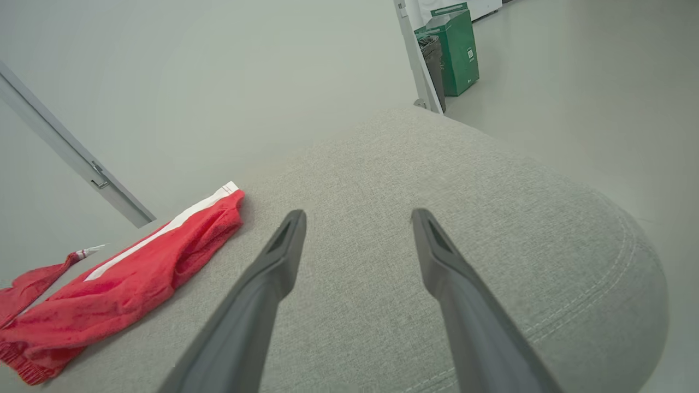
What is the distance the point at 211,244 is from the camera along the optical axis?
12.22 inches

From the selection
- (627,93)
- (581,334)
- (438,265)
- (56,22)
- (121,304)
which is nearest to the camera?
(438,265)

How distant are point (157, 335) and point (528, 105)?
142.4cm

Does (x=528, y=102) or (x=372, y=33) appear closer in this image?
(x=372, y=33)

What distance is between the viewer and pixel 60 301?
10.04 inches

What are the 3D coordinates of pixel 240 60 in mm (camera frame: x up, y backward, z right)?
(343, -680, -276)

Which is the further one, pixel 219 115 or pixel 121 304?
pixel 219 115

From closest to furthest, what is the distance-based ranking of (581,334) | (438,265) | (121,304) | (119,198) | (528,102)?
1. (438,265)
2. (581,334)
3. (121,304)
4. (119,198)
5. (528,102)

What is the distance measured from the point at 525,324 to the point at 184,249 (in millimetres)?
308

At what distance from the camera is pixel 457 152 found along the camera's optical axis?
307 mm

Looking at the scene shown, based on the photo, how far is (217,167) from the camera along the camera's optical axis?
0.80 meters

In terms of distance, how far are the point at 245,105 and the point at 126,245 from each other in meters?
0.45

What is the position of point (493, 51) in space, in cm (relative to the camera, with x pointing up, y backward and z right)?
(96.4, -178.6, 97.2)

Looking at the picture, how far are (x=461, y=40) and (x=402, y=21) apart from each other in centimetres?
72.0

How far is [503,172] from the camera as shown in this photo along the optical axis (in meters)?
0.26

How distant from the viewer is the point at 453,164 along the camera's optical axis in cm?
29.0

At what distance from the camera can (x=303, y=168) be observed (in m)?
0.41

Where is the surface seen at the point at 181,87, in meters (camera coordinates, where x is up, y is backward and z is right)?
(0.276, -0.682, -0.429)

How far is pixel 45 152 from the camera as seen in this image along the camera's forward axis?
672 millimetres

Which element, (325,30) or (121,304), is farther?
(325,30)

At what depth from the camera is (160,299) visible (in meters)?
0.27

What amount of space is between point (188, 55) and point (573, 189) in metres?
0.80

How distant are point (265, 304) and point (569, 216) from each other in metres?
0.22
